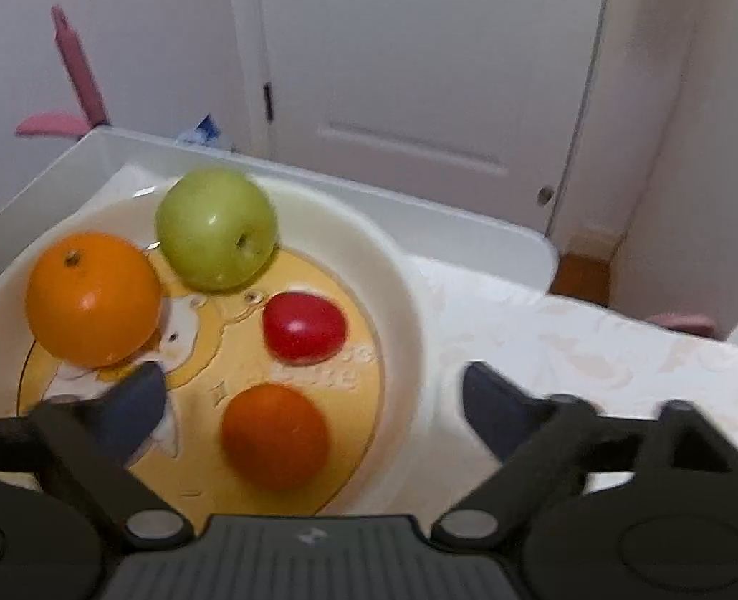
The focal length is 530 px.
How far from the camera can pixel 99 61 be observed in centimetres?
80.4

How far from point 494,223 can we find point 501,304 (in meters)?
0.040

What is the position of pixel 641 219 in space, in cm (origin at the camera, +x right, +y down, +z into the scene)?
(62.8, -16.6, 110.4)

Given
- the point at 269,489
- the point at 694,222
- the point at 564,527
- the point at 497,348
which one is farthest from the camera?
the point at 694,222

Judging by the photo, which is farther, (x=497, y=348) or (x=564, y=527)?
(x=497, y=348)

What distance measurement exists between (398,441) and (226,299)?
11.5 cm

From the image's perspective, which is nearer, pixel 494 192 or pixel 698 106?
pixel 698 106

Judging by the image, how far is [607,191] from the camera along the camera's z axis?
1177mm

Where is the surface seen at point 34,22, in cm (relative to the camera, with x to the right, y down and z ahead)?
(-51.6, -42.4, 63.0)

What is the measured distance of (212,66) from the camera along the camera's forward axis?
1135 mm

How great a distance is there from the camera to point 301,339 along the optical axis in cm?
21.6

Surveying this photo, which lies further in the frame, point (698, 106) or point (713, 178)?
point (698, 106)

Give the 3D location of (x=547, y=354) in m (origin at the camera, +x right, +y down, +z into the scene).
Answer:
(0.083, 0.026, 0.239)

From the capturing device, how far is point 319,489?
193 millimetres

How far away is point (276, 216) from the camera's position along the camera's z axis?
0.245 m

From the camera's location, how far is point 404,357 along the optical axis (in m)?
0.215

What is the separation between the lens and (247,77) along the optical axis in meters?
1.267

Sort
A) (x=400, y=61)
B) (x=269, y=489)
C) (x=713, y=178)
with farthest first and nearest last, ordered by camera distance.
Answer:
1. (x=400, y=61)
2. (x=713, y=178)
3. (x=269, y=489)

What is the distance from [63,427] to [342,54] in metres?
1.223

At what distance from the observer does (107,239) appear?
0.206m

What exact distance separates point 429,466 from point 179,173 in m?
0.207

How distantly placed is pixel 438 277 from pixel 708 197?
68.9cm

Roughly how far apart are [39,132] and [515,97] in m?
0.960
